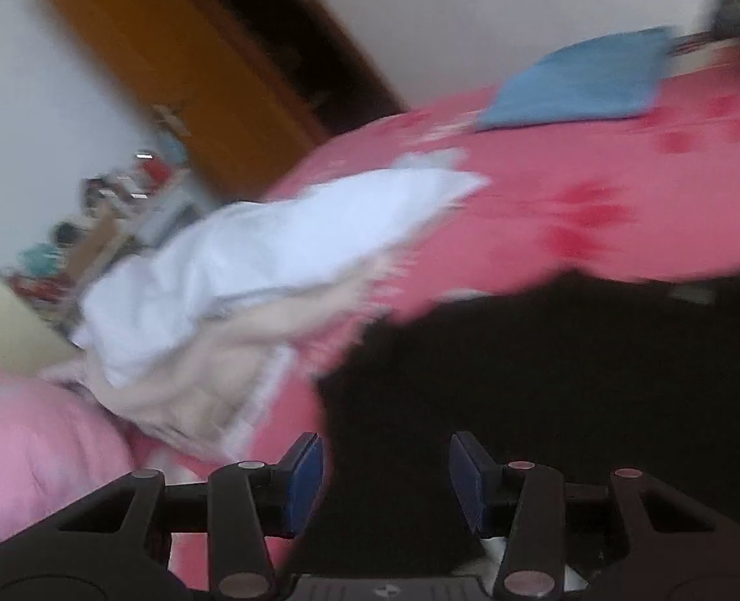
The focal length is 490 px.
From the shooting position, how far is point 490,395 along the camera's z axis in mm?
351

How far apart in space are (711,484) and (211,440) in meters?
0.523

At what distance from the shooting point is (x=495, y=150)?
64.8 centimetres

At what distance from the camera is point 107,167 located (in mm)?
2194

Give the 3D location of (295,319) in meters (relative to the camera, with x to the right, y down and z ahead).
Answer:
(-0.088, 0.022, 0.577)

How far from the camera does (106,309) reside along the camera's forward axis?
22.72 inches

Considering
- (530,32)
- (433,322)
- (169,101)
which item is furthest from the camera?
(169,101)

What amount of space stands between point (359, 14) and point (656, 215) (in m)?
1.799

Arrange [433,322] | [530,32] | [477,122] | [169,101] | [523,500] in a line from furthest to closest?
[169,101] → [530,32] → [477,122] → [433,322] → [523,500]

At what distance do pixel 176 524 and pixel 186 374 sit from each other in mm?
525

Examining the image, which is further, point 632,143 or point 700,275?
point 632,143

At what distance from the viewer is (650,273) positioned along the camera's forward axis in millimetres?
341

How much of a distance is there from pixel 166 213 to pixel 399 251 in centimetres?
202.0

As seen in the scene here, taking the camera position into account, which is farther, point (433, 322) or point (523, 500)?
point (433, 322)

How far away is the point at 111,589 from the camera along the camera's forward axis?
0.049 m

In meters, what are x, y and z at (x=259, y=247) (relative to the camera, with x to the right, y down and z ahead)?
(-0.131, -0.063, 0.569)

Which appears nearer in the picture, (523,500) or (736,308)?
(523,500)

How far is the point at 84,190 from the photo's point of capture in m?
2.120

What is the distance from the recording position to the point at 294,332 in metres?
0.589

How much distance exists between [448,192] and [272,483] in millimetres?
557

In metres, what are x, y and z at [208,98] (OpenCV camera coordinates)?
(-0.840, -1.050, 2.306)

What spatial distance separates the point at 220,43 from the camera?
2322 millimetres

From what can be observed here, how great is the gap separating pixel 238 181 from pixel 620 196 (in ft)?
7.456
